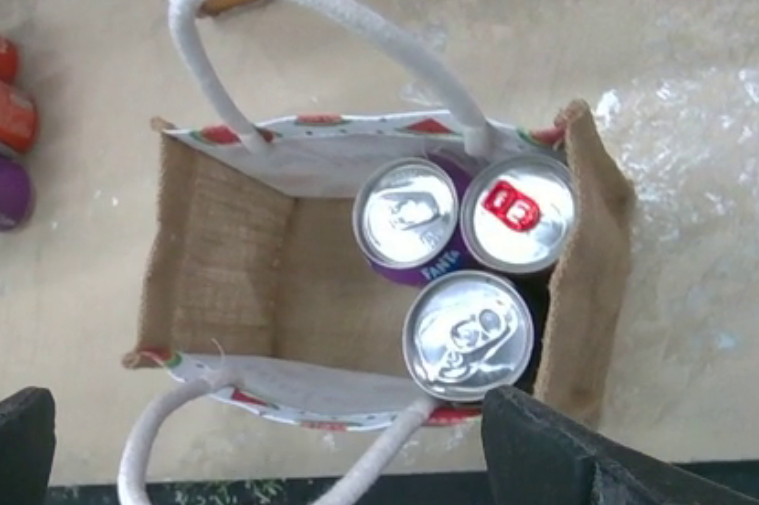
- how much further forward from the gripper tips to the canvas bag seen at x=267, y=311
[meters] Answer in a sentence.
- The forward offset of the canvas bag seen at x=267, y=311 from the gripper's fingertips along the gripper's pointing direction is 0.232 m.
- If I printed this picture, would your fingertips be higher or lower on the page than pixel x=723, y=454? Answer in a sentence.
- The fingertips are higher in the picture.
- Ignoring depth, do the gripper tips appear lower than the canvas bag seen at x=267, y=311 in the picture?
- Yes.
